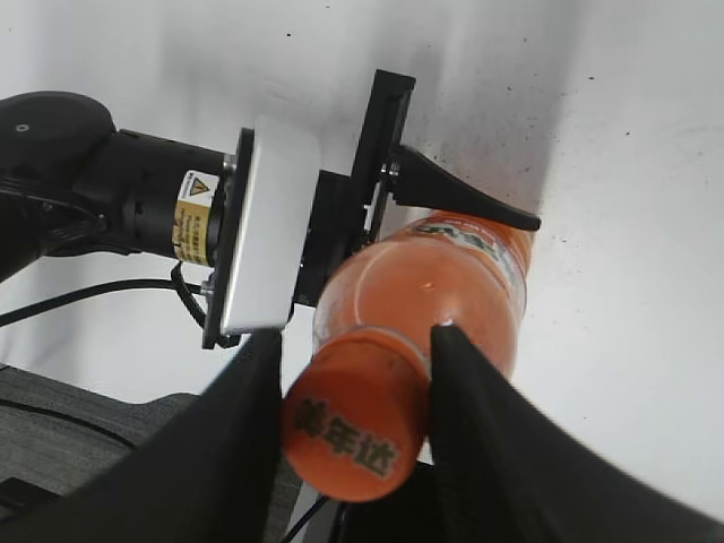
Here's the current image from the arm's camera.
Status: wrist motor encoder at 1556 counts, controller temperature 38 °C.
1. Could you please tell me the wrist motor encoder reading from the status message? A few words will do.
1556 counts
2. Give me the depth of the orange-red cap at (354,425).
Maybe 10.7 centimeters.
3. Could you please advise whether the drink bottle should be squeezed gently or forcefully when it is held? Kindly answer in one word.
Gently
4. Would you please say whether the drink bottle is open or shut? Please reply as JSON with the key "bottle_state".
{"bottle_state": "shut"}
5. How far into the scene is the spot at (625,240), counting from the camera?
Somewhere near 31.1 centimeters.
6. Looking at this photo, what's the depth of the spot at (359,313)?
Maybe 14.0 centimeters.
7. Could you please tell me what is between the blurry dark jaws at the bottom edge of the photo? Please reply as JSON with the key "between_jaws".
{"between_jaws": "orange cap with writing on it"}
